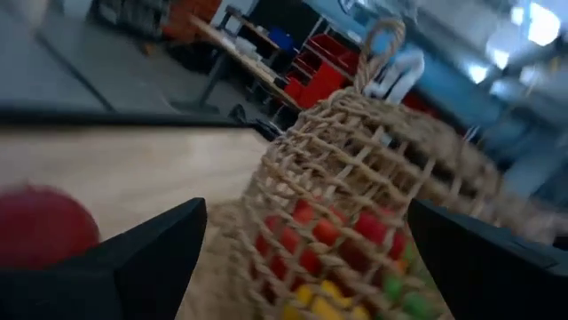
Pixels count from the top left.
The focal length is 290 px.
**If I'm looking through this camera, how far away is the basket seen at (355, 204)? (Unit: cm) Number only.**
20.5

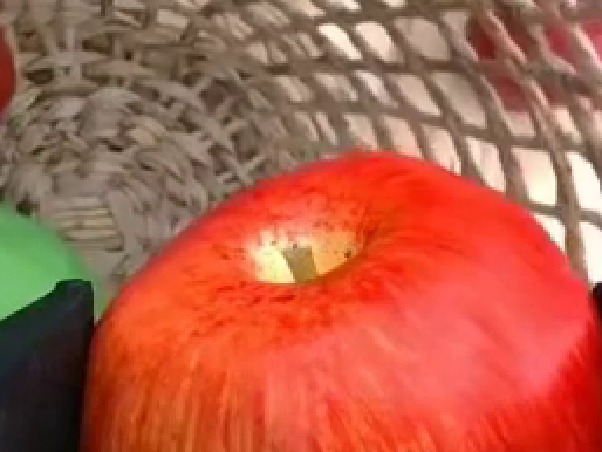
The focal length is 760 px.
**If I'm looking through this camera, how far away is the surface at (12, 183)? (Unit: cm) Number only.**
29.0

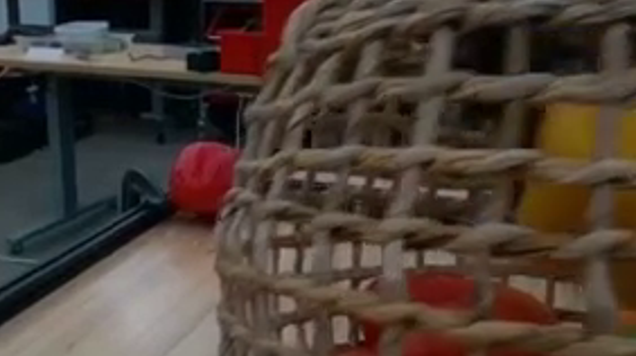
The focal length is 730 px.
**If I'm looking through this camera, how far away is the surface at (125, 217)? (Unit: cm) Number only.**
70.8

